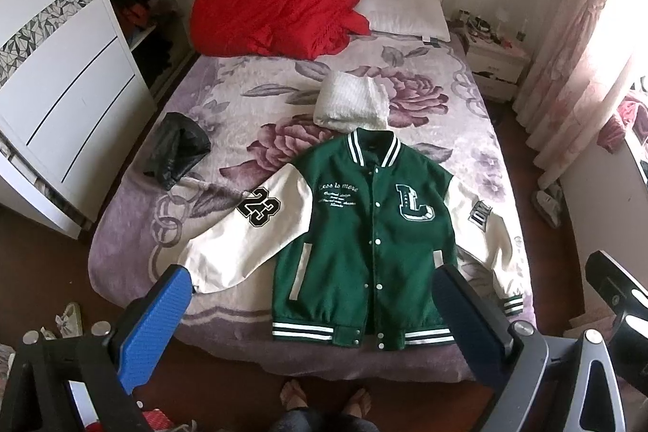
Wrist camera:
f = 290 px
The distance between the lens and the fluffy white cloth located at 351,101 is 89.6cm.
The fluffy white cloth located at 351,101 has a width of 23.0cm.
The wardrobe located at 68,122 lies at roughly 96.4cm from the camera.
The z-distance from the camera to the patterned blanket located at 253,105 is 100.7cm.
In the real scene, the fluffy white cloth located at 351,101 and the red cloth located at 274,2 are separated by 65.0cm, point to point.
